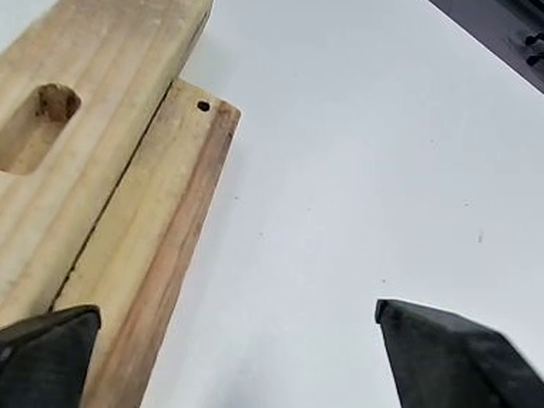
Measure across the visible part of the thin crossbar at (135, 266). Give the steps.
True size ≈ 2.7 cm
Edges: (85, 249), (180, 282)
Size in pixels = √((180 - 85)² + (282 - 249)²) = 101 px
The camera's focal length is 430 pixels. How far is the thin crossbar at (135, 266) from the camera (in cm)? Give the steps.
Depth = focal length · true size / size in pixels = 430 · 2.7 / 101 = 11.5 cm
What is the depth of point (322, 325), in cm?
15.4
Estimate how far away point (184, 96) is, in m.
0.154
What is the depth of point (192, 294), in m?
0.144
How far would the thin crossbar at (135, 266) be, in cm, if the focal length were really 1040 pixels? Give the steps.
Depth = focal length · true size / size in pixels = 1040 · 2.7 / 101 = 27.8 cm
